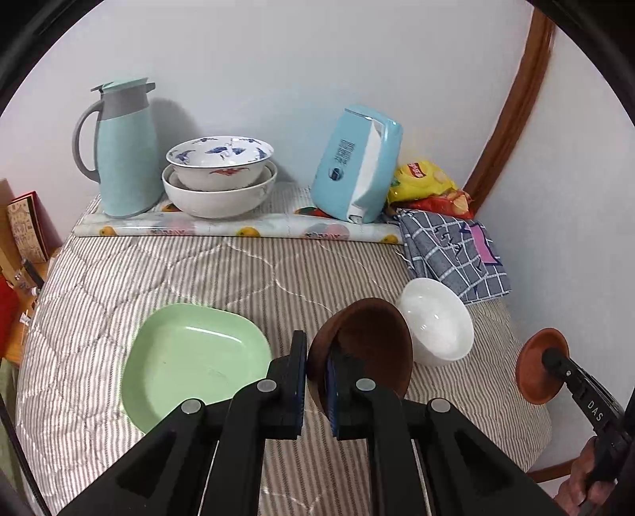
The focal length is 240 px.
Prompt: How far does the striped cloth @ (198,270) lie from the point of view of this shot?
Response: Looks like 308 millimetres.

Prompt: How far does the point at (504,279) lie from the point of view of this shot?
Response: Looks like 416 millimetres.

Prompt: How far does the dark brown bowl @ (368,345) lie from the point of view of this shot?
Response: Looks like 136 millimetres.

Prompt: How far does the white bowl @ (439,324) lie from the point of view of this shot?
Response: Looks like 312 millimetres.

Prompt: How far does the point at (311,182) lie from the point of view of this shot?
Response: Looks like 525 millimetres.

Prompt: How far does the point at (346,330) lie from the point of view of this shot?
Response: Looks like 127 millimetres.

